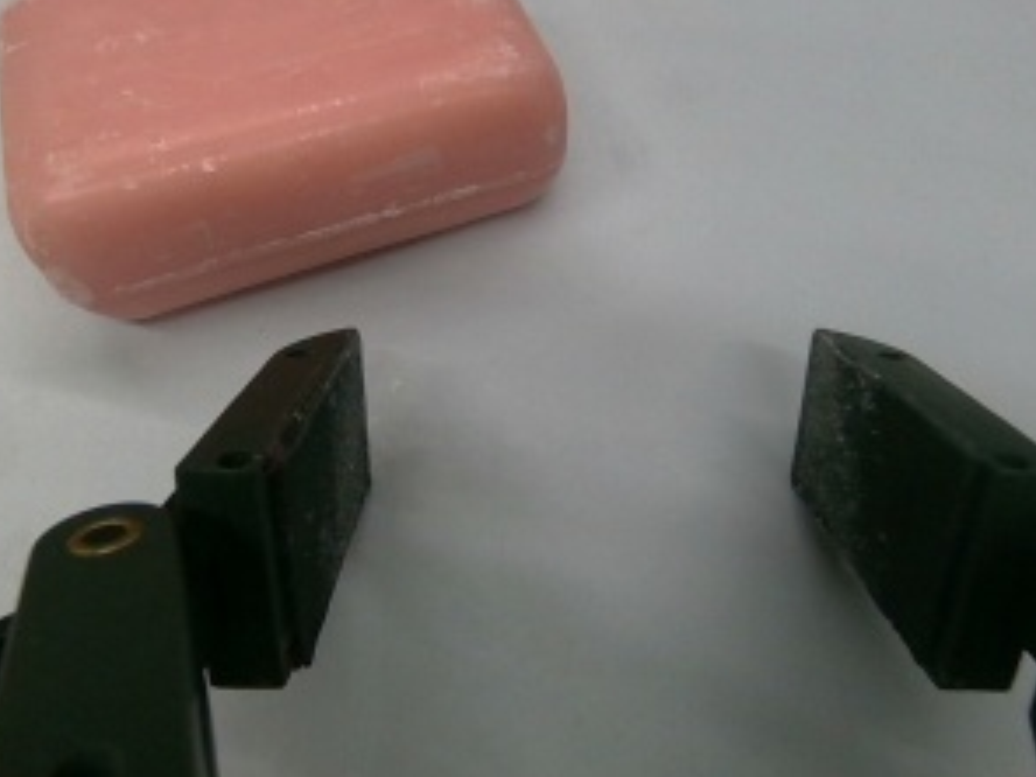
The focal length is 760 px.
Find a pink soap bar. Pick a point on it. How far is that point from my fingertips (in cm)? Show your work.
Where the fingertips would meet: pixel (580, 404), depth ≈ 11.2 cm
Pink soap bar: pixel (281, 103), depth ≈ 10.2 cm
Forward = object depth − fingertip depth = 10.2 − 11.2 = -1.0 cm
Right of the fingertips ≈ -4.1 cm
Down from the fingertips ≈ -4.1 cm
Straight-line distance = √(forward² + right² + down²) = √((-1.0)² + (-4.1)² + (-4.1)²) = 5.9 cm
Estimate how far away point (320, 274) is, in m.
0.12
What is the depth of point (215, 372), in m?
0.12
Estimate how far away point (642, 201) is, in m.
0.13
